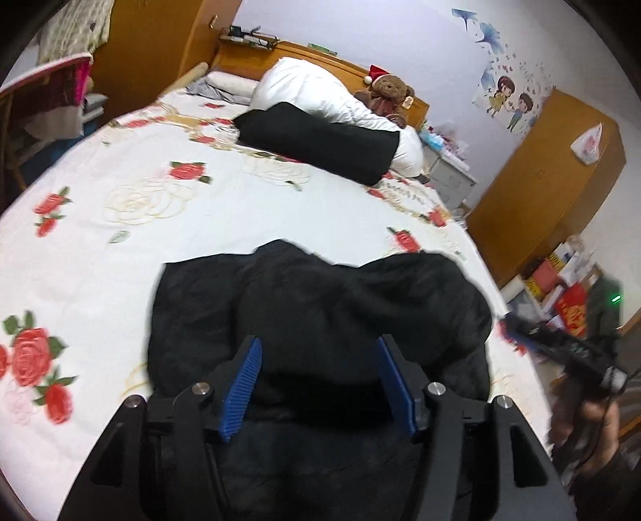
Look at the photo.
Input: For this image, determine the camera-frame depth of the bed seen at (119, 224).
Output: 31.0 cm from the camera.
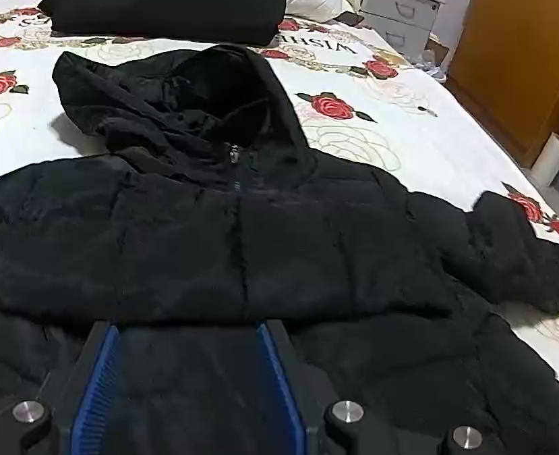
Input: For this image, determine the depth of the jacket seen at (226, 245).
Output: 32.6 cm from the camera.
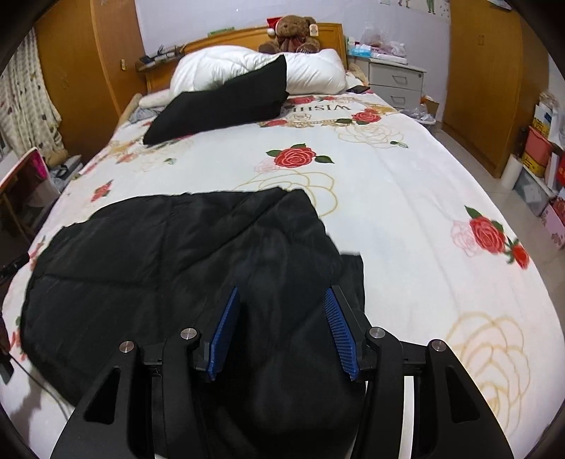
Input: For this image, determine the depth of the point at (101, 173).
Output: 59.5 cm from the camera.
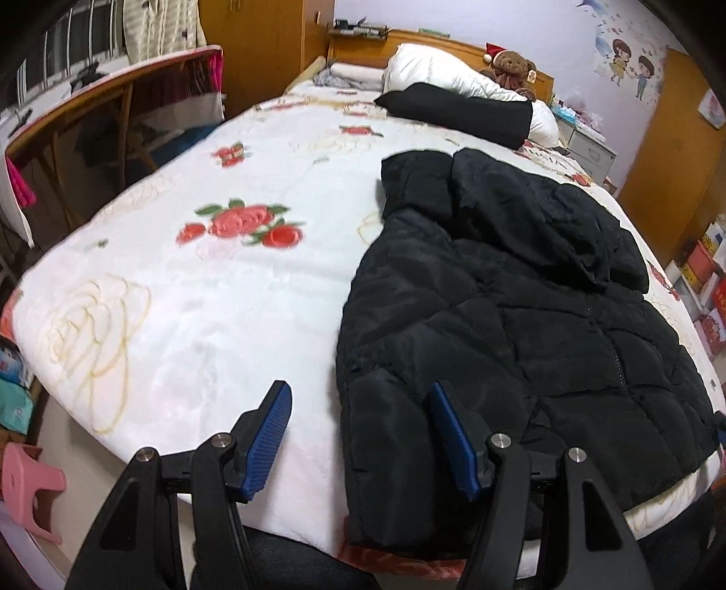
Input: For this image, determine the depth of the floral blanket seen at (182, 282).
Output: 22.9 cm from the camera.
